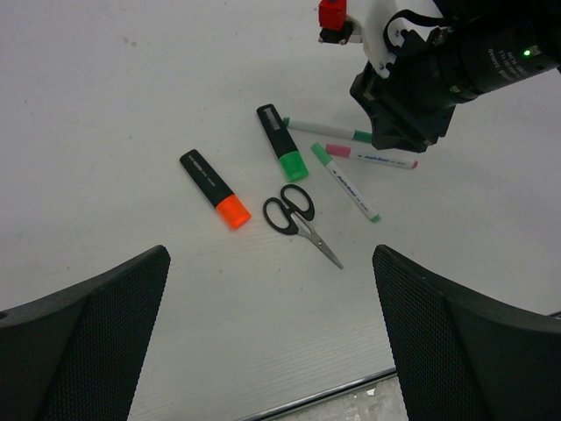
<question>sideways offset the orange highlighter near <215, 188> vs gripper
(Unit: m) Roughly is fine. Use signs: + is left.</question>
<answer>+0.07</answer>
<question>How far to go forward till I'm level with the orange highlighter near <215, 188>, in m? Roughly is fine.</question>
<answer>0.19</answer>
